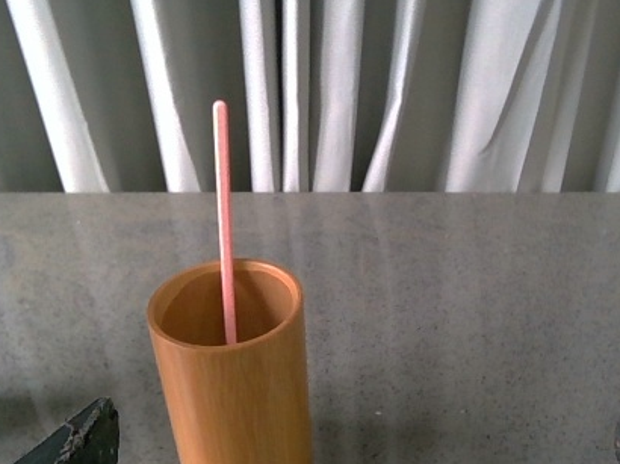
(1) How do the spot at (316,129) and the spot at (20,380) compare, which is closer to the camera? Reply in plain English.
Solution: The spot at (20,380), I think.
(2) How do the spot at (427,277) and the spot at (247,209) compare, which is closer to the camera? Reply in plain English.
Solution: The spot at (427,277), I think.
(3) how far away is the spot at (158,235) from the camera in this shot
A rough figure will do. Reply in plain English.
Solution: 635 mm from the camera.
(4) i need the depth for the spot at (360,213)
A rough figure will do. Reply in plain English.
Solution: 663 mm from the camera.
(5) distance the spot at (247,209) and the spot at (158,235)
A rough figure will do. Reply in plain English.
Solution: Straight line: 104 mm.
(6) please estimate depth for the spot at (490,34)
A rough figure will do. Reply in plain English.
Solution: I'd say 607 mm.
